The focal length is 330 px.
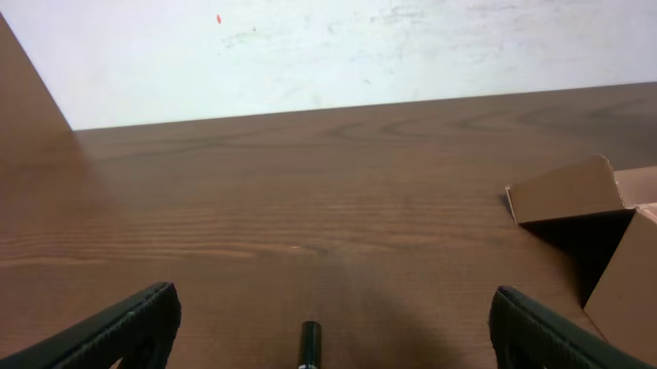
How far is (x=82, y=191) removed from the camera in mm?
462

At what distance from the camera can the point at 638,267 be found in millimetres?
193

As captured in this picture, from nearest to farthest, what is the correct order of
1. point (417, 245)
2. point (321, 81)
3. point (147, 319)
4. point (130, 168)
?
point (147, 319) → point (417, 245) → point (130, 168) → point (321, 81)

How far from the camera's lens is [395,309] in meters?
0.266

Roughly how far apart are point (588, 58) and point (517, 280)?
17.78 inches

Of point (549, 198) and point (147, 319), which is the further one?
point (549, 198)

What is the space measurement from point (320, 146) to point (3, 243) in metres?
0.403

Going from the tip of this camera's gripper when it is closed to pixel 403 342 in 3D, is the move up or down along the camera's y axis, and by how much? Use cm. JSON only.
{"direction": "down", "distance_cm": 8.2}

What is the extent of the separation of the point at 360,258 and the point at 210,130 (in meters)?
0.394

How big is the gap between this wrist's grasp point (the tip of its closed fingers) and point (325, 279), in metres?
0.207

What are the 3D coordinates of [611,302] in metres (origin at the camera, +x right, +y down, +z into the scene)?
(0.184, 0.078, 0.217)

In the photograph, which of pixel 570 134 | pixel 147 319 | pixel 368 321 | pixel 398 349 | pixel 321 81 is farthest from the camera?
pixel 321 81

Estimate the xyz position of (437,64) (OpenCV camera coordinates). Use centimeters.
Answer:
(17.2, -19.7, 53.9)

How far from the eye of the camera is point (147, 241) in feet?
1.190

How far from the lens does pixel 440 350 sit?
0.773 ft

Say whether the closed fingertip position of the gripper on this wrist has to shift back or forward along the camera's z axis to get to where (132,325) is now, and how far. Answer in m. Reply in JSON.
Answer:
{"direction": "back", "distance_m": 0.020}

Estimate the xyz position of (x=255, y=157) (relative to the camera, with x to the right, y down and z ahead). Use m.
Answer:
(-0.112, -0.041, 0.489)

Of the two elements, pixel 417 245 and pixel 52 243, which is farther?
pixel 52 243

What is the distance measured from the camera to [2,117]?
54.0cm

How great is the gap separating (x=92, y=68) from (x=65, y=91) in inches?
3.31

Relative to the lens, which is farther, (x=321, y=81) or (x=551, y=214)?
(x=321, y=81)

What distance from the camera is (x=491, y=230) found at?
0.325 m

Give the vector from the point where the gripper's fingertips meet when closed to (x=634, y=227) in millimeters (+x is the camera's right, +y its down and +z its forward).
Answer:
(178, -9, 97)

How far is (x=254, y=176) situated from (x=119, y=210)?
0.562 feet

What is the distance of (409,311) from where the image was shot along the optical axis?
0.263 metres

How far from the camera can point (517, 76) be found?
0.545 metres

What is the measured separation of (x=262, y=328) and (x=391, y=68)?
444 mm
